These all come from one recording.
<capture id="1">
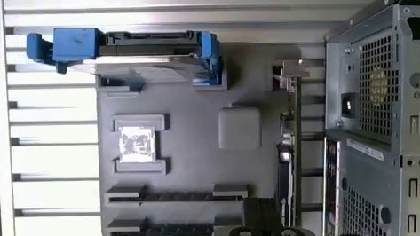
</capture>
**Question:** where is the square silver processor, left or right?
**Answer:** left

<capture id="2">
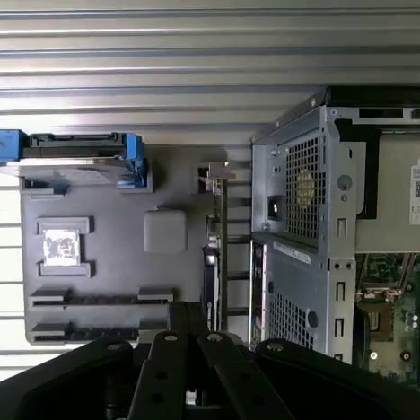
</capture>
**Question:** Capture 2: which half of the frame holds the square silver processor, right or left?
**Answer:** left

